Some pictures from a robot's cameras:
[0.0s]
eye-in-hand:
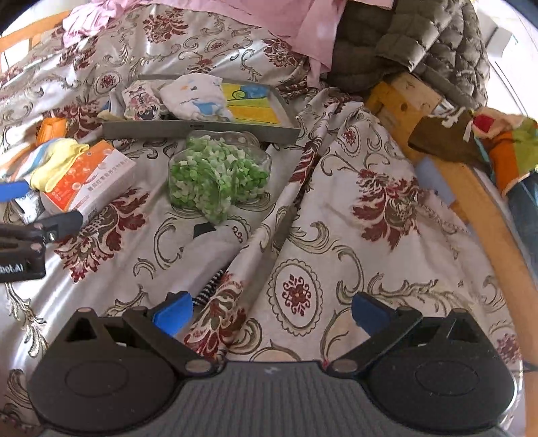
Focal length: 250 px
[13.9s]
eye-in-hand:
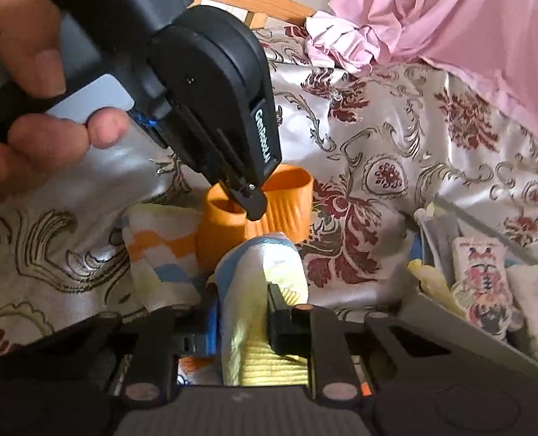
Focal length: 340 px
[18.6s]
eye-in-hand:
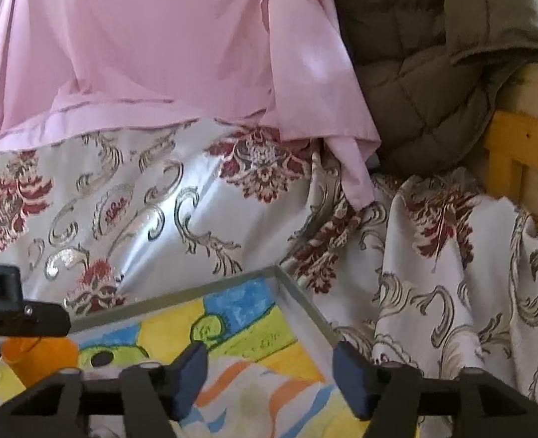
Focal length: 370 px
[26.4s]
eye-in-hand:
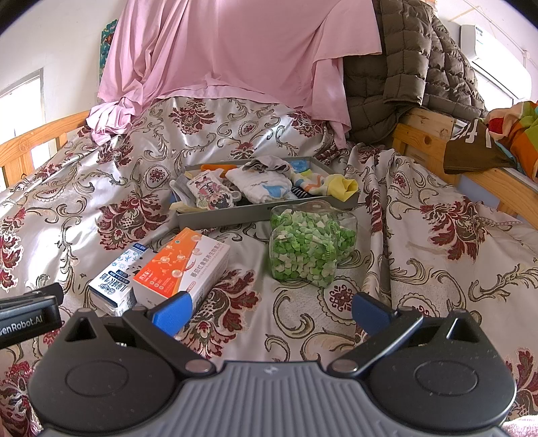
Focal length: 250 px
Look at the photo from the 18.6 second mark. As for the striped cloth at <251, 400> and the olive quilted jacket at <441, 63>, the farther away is the olive quilted jacket.
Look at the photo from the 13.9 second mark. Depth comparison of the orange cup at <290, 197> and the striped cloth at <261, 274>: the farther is the orange cup.
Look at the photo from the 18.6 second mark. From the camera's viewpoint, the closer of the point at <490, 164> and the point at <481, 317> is the point at <481, 317>.
